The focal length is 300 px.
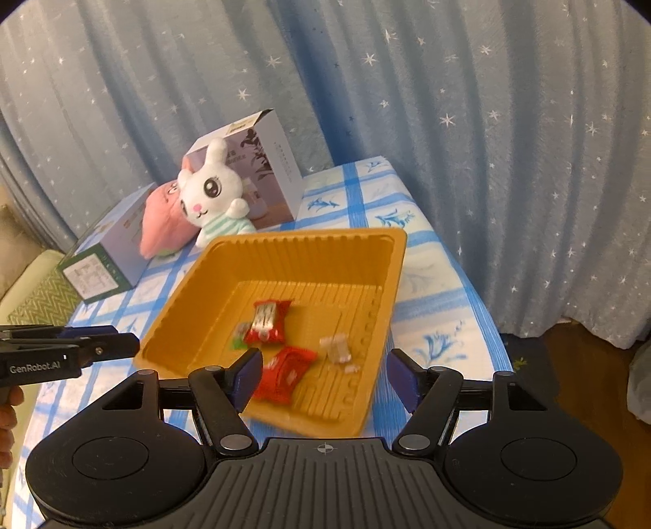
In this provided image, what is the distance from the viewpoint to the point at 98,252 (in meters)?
0.48

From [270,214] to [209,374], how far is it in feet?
1.48

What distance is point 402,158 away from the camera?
60.9cm

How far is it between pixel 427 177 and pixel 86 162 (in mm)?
1110

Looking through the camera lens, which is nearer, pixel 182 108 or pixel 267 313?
pixel 267 313

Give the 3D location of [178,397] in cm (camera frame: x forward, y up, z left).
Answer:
(8.2, -3.6, 4.5)

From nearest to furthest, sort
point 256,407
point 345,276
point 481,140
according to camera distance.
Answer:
1. point 256,407
2. point 345,276
3. point 481,140

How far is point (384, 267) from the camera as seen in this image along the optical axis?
327 millimetres

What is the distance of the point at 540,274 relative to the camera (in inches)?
28.80

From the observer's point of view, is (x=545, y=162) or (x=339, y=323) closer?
(x=339, y=323)

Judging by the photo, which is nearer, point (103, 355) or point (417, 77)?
point (103, 355)

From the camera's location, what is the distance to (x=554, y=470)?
0.127 ft

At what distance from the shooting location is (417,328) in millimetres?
296

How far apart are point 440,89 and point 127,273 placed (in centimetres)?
72.5

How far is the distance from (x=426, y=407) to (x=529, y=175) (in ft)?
2.27

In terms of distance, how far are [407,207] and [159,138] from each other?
71.4 cm

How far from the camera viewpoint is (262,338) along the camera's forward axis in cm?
31.8

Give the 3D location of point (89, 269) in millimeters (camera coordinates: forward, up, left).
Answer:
(508, 27, 499)

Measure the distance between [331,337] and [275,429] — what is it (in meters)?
0.11

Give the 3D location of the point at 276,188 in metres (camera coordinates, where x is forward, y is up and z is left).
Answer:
(0.478, 0.152, 0.077)

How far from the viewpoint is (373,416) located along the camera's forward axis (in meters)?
0.25

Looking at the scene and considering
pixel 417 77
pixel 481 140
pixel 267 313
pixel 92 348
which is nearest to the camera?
pixel 92 348

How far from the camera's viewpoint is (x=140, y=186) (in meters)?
0.78
